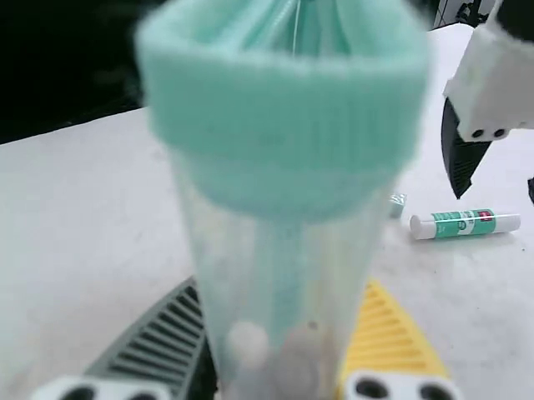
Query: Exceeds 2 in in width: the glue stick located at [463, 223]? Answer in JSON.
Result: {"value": false}
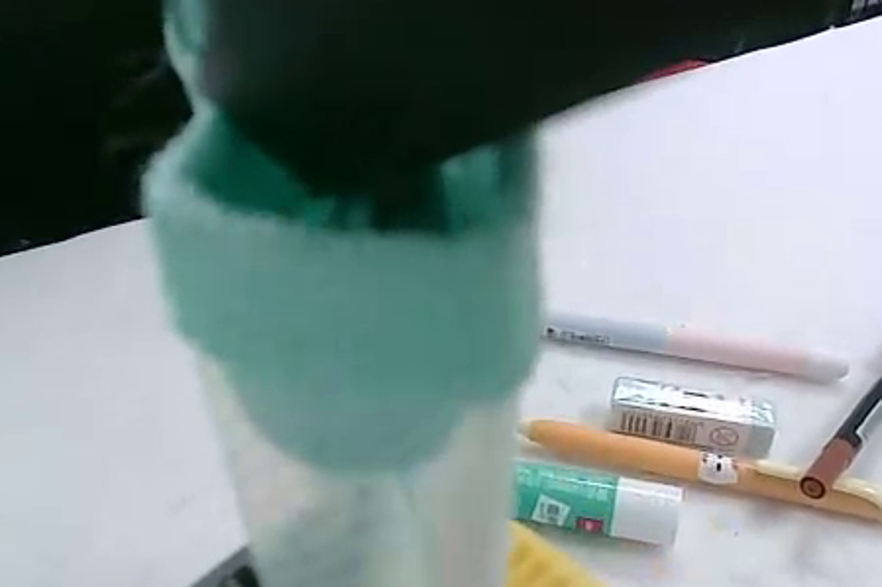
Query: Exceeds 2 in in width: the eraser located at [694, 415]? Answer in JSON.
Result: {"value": false}
